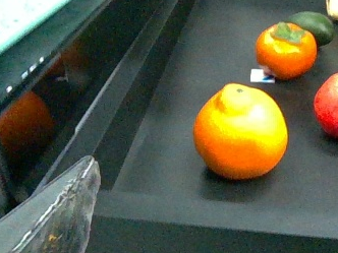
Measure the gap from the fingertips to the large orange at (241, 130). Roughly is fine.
About 28 cm
